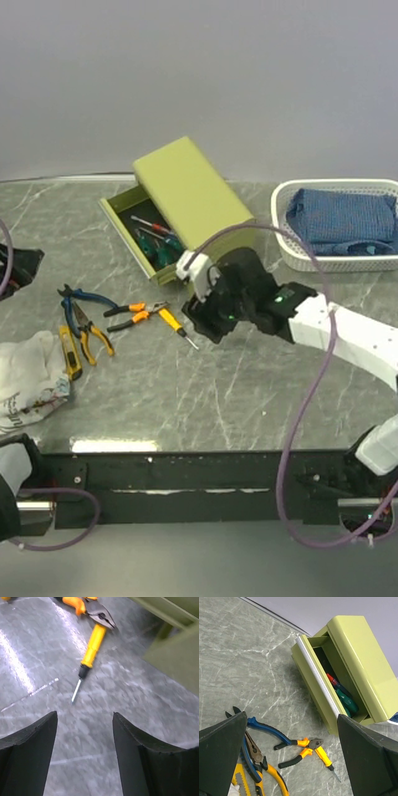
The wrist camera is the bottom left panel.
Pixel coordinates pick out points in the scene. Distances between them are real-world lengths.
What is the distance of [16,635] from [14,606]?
4.4cm

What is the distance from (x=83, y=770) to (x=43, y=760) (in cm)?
17.4

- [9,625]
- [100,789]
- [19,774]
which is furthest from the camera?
[100,789]

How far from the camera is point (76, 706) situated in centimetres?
25.6

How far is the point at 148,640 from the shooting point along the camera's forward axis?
0.860 feet

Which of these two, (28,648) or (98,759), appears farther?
(98,759)

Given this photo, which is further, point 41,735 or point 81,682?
point 81,682

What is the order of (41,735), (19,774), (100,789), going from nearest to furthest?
(19,774) → (41,735) → (100,789)

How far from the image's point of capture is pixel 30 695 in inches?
9.75

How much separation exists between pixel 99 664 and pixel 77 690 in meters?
0.05

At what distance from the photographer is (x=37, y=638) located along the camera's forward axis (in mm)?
244

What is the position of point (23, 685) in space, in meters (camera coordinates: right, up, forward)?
(-0.119, 0.018, 0.246)

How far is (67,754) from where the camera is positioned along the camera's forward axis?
25.9 centimetres

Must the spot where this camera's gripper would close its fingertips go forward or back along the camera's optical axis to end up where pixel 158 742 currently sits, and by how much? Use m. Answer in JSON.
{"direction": "back", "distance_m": 0.067}

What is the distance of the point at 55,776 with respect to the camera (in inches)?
10.20

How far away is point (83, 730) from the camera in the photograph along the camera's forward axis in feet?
0.85

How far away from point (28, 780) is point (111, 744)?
0.641 ft

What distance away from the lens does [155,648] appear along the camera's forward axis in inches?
8.49

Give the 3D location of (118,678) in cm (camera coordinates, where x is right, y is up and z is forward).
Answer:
(2.9, 2.9, 26.0)

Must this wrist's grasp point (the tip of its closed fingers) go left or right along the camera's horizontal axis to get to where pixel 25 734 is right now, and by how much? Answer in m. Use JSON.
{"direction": "left", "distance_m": 0.027}

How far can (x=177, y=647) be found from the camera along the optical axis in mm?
176

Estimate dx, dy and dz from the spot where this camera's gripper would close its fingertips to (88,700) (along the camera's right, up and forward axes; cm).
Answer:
(-0.4, 1.2, 10.9)

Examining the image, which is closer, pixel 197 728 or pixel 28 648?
pixel 28 648

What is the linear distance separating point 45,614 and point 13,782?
0.800 feet

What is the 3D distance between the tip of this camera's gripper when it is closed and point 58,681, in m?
0.12

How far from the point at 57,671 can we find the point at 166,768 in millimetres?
225

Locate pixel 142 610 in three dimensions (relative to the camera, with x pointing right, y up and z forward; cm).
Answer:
(6.7, 13.6, 25.8)
